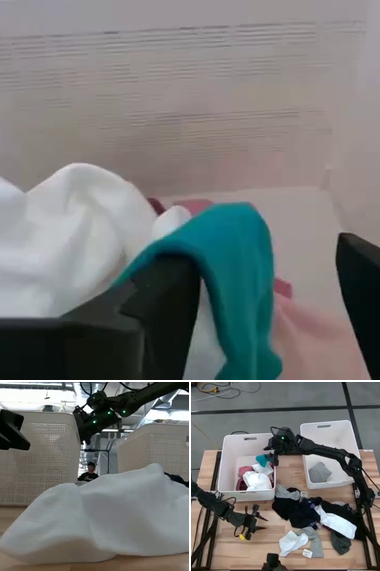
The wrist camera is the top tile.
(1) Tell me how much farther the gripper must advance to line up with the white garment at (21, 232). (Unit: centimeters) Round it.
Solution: about 5 centimeters
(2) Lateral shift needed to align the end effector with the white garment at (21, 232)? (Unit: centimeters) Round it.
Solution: left 12 centimeters
